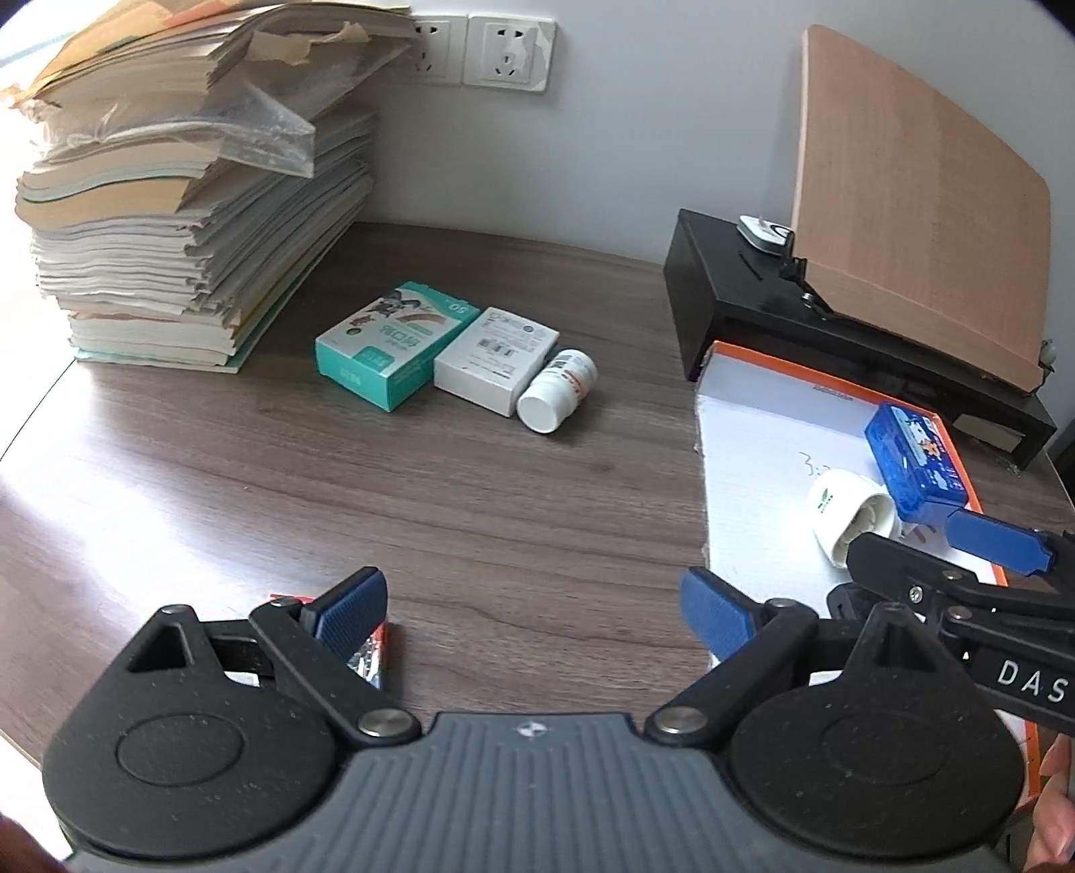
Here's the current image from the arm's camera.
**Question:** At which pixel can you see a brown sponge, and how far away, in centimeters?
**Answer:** I can't find the brown sponge in this picture.

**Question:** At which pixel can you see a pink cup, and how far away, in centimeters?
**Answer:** I can't answer that: there isn't a pink cup in the photo.

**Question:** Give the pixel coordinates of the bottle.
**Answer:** (556,391)

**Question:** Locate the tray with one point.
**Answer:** (752,483)

